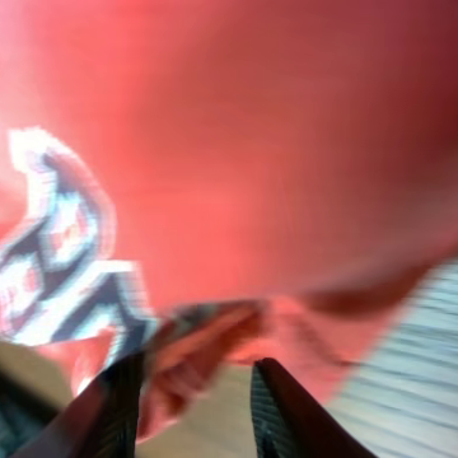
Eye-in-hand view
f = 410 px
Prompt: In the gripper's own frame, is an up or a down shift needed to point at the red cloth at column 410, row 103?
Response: It's up.

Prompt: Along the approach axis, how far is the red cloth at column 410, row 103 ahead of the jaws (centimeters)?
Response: Around 1.1 centimeters to go.

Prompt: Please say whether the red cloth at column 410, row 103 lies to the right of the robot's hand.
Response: Yes.

